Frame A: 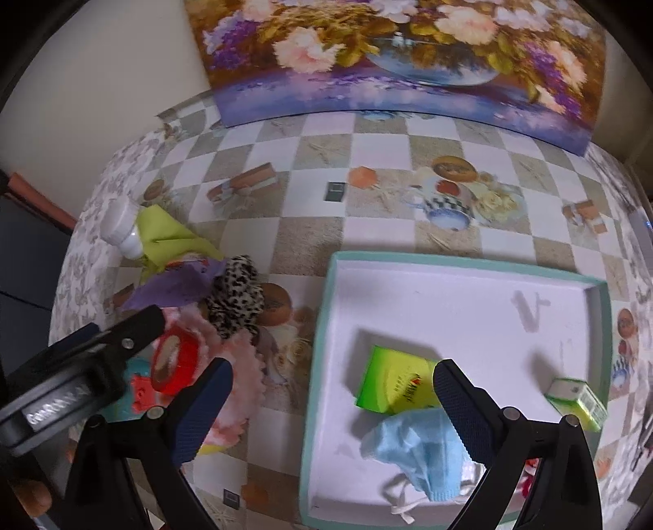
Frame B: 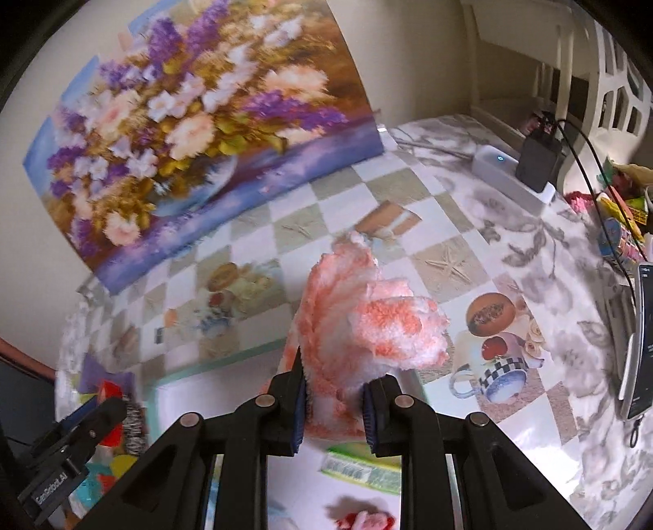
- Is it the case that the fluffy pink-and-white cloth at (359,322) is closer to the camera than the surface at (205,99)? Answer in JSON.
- {"answer": true}
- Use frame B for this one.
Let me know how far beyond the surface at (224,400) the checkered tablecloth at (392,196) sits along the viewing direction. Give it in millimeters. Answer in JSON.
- {"answer_mm": 59}
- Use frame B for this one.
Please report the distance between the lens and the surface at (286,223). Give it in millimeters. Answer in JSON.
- {"answer_mm": 311}
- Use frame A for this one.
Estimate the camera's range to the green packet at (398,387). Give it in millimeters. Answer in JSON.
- {"answer_mm": 160}
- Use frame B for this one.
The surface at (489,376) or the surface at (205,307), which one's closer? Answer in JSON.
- {"answer": "surface at (489,376)"}
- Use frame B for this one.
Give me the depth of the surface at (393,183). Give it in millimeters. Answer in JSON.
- {"answer_mm": 294}
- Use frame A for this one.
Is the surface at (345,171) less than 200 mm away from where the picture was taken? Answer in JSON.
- {"answer": false}
